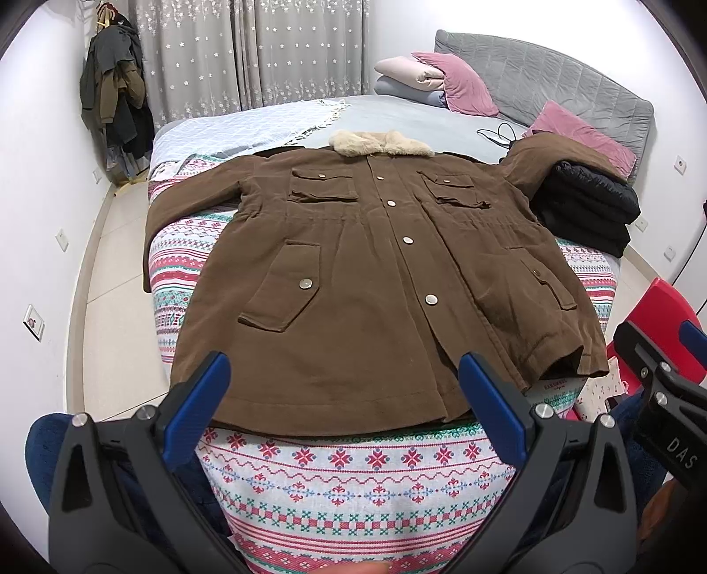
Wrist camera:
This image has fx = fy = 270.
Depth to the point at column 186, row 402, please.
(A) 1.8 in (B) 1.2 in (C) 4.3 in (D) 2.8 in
D

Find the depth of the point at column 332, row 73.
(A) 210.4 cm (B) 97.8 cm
A

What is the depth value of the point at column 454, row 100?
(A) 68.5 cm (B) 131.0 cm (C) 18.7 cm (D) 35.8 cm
B

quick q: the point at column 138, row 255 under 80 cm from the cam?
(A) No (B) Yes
A

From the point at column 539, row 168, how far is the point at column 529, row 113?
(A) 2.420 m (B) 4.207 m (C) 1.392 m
C

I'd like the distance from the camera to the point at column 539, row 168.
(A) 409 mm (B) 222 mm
A

